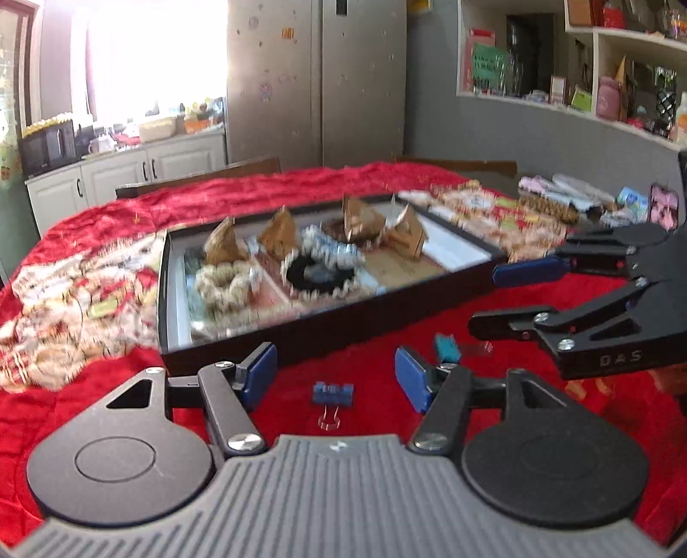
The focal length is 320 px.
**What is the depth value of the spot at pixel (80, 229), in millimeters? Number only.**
441

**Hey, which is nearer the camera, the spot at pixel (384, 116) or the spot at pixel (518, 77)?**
spot at pixel (518, 77)

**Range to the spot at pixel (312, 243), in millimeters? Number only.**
305

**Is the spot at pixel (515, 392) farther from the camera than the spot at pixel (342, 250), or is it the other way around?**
spot at pixel (342, 250)

